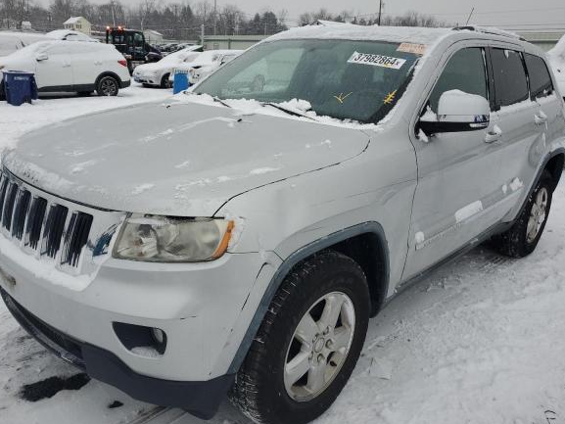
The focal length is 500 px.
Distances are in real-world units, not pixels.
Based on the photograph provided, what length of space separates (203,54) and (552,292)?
16.3 metres

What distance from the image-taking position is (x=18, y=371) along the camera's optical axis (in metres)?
2.62

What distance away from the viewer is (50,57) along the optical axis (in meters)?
13.3

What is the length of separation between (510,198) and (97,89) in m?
13.0

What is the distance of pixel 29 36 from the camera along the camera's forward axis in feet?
51.4

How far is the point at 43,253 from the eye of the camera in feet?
6.53

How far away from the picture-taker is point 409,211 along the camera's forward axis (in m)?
2.57

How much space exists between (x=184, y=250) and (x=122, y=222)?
0.24 metres

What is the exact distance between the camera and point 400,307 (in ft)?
11.6

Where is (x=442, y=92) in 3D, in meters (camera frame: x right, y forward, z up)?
(0.92, 2.92, 0.69)

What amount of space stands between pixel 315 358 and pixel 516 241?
9.06ft

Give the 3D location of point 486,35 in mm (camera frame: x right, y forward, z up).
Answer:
(1388, 3460, 1201)

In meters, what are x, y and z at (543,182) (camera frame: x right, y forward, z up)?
(2.32, 4.50, 0.26)

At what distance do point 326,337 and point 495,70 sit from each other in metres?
2.38

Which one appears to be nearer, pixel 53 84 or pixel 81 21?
pixel 53 84

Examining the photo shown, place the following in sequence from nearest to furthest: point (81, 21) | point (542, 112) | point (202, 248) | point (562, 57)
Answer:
point (202, 248)
point (542, 112)
point (562, 57)
point (81, 21)

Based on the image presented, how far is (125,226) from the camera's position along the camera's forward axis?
1.77 m

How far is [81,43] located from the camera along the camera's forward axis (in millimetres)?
14067

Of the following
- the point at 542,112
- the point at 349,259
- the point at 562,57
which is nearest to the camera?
the point at 349,259

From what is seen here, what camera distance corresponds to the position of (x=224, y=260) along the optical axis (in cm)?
175

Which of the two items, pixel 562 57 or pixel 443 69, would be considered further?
pixel 562 57

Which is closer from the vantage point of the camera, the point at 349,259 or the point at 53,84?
the point at 349,259

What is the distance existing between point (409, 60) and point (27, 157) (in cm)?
206
